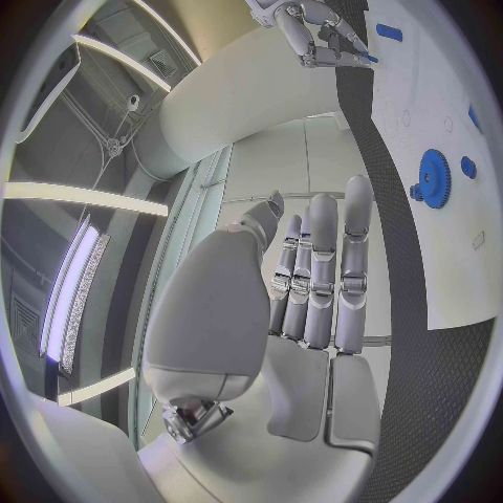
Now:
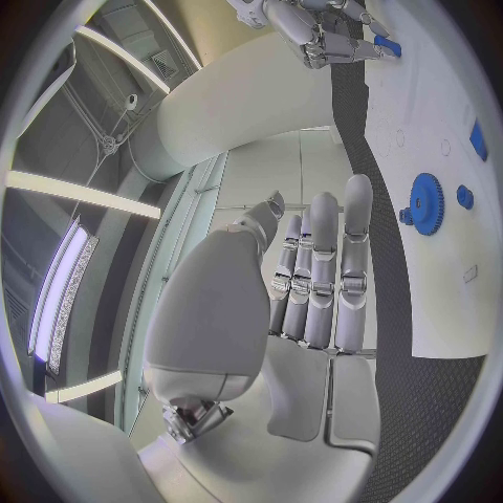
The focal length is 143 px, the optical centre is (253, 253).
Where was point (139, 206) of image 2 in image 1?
[147, 205]
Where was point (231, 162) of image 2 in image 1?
[235, 155]
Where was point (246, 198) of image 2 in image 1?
[253, 189]
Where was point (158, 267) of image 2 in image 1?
[168, 264]
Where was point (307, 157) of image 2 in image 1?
[313, 145]
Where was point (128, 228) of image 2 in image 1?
[137, 227]
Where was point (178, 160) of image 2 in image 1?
[183, 157]
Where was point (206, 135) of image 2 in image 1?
[210, 130]
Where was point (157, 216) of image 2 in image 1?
[165, 213]
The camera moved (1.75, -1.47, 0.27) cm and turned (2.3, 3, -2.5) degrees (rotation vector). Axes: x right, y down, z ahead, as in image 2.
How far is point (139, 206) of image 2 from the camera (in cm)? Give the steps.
In image 1: (147, 205)
Lens distortion: too large to triangulate
Estimated depth ~ 105.2 cm
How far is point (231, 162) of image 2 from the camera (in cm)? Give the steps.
In image 1: (235, 155)
Lens distortion: too large to triangulate
Estimated depth ~ 163.0 cm
